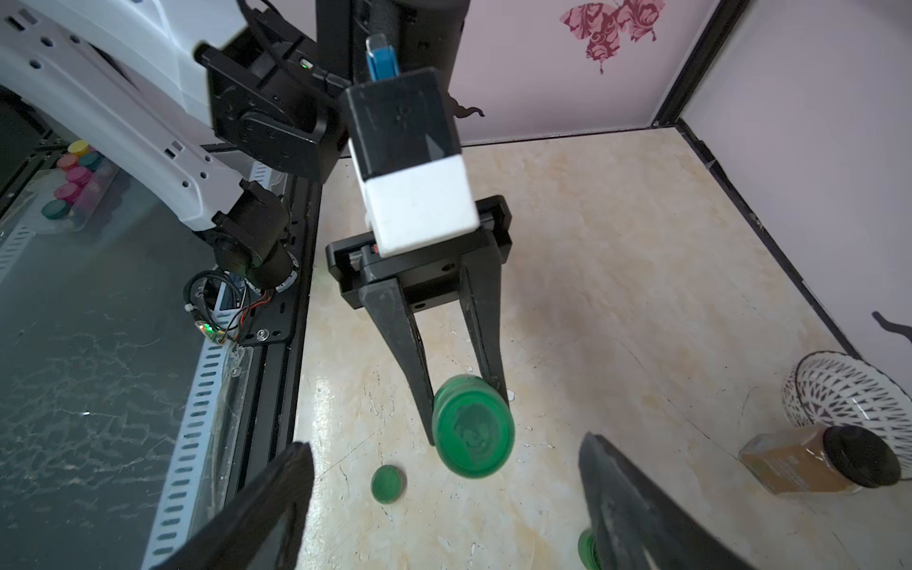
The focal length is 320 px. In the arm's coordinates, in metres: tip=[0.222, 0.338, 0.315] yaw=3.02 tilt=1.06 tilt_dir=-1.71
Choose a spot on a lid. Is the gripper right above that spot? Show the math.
Lid: at (472, 434)
Where the gripper would land: (443, 469)
Error right in the picture ≈ 0.012 m
Error up in the picture ≈ 0.012 m
Picture right, in the arm's axes = (cos(yaw), sin(yaw)) = (cos(3.02), sin(3.02)) = (-0.993, 0.121)
Picture up, in the arm's axes = (-sin(yaw), cos(yaw)) = (-0.121, -0.993)
Move = error right × picture right + error up × picture up = 0.012 × (-0.993, 0.121) + 0.012 × (-0.121, -0.993) = (-0.013, -0.010) m
Goal = tip + move = (0.222, 0.338) + (-0.013, -0.010) = (0.209, 0.328) m
Distance to move = √((-0.013)² + (-0.010)²) = 0.016 m
Lined up (within 0.02 m)? 0.016 < 0.02, so yes
